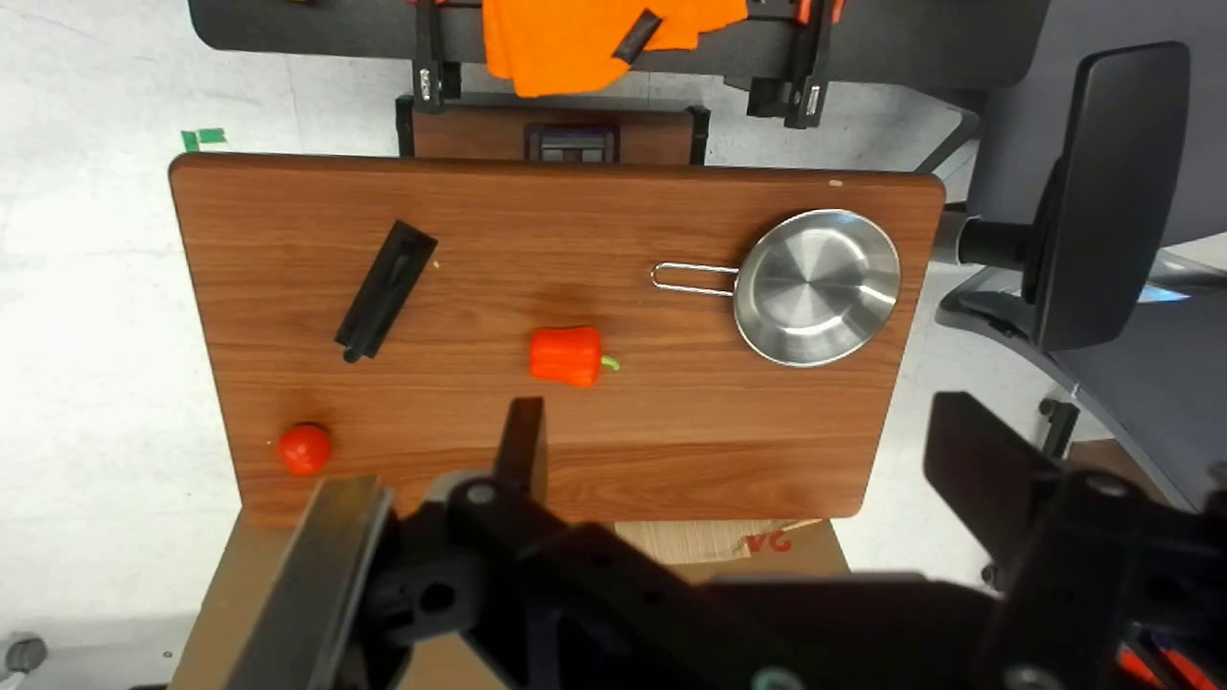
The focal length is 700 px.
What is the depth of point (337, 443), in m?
0.623
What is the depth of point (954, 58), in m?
0.526
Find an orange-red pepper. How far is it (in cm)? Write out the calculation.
Position in the image: (566, 356)
Edges: (574, 328), (574, 385)
Span in pixels = 385 − 328 = 57 px
Physical span ≈ 4.6 cm
Distance = focal length × physical span / span in pixels = 700 × 4.6 / 57 = 56.5 cm
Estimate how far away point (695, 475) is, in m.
0.669
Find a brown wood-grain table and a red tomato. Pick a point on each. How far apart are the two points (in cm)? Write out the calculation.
Brown wood-grain table: pixel (431, 412), depth ≈ 61.6 cm
Red tomato: pixel (306, 449), depth ≈ 58.7 cm
Difference in the image plane ≈ 10.1 cm
Depth difference = 61.6 − 58.7 = 2.9 cm
Distance = √(difference in the image plane² + depth difference²) = √(10.1² + 2.9²) = 10.5 cm
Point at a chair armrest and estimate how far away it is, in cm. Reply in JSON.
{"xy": [1112, 192], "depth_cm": 56.3}
